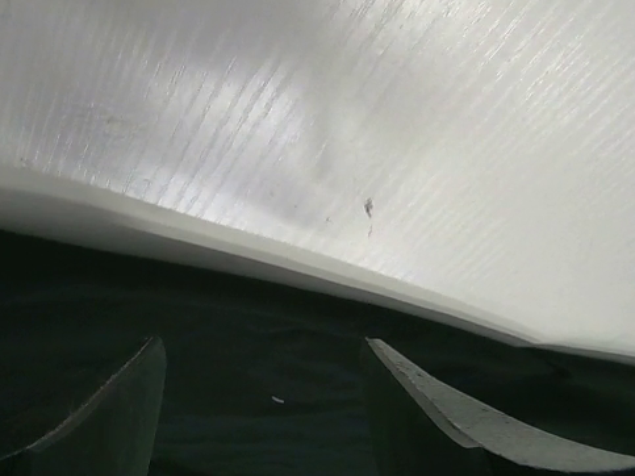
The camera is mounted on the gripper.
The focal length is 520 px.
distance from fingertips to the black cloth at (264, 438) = 15 cm.
